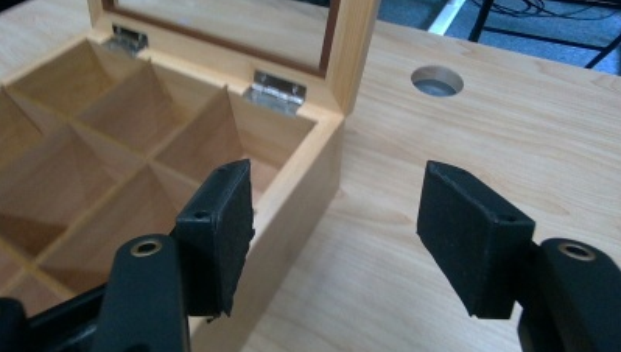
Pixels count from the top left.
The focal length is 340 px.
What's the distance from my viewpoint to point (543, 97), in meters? 0.315 meters, roughly.
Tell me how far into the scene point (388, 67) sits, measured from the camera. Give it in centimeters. Point (388, 67) sits about 34.8 centimeters away.
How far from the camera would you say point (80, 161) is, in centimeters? It's about 21.6 centimeters away.
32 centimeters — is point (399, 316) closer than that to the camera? Yep
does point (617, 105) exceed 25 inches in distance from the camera Nope
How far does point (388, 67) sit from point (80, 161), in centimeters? approx 28.4 centimeters
